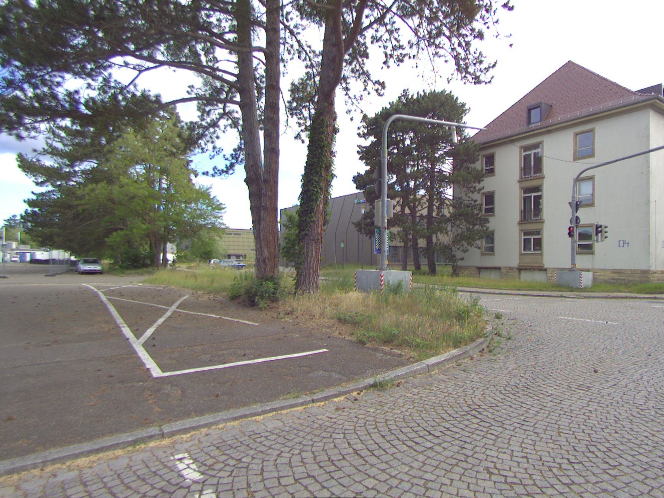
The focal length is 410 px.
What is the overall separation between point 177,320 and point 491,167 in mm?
34791

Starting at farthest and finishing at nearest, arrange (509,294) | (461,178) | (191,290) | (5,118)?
(461,178), (509,294), (191,290), (5,118)

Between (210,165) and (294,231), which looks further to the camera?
(210,165)

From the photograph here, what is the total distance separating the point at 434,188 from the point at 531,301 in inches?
995

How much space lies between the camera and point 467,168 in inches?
1318

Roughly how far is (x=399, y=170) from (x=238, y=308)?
26193 millimetres

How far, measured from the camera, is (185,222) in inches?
1545

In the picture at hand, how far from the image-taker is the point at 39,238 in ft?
143

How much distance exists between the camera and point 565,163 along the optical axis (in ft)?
104

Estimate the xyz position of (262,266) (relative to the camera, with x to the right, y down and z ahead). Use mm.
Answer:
(-2056, 491, 12155)

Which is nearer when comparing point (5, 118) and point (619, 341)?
point (619, 341)

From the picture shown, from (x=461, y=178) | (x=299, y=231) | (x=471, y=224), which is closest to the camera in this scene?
(x=299, y=231)

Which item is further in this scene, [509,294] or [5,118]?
[509,294]

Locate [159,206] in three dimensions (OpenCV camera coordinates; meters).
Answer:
(-17.53, -4.13, 42.05)

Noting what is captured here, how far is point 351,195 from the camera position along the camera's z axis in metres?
55.3

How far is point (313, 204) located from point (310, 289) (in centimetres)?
233

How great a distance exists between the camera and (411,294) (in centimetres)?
1196

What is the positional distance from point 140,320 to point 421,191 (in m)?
29.8

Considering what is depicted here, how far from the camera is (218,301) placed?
11513 millimetres

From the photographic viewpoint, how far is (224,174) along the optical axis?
56.8ft

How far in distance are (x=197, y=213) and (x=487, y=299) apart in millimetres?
29704

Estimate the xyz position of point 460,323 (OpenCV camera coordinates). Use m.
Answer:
(2.58, 1.45, 8.16)

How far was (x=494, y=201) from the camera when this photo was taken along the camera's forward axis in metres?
36.9
